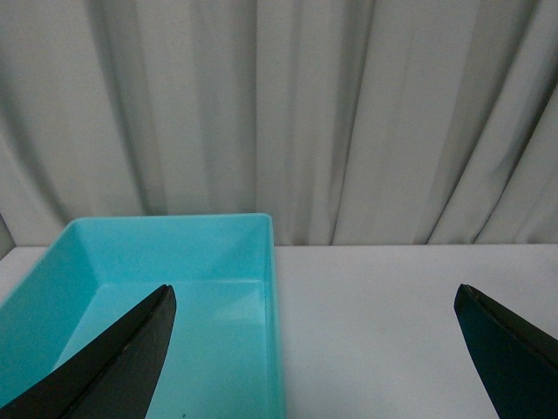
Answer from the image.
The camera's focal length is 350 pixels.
Input: With 20 centimetres more along my pointing direction, would I still be short of the rectangular turquoise plastic bin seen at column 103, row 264?
Output: Yep.
Input: Exercise: find the lateral displacement from the fingertips to the rectangular turquoise plastic bin.
Output: That's 23.4 centimetres to the left.
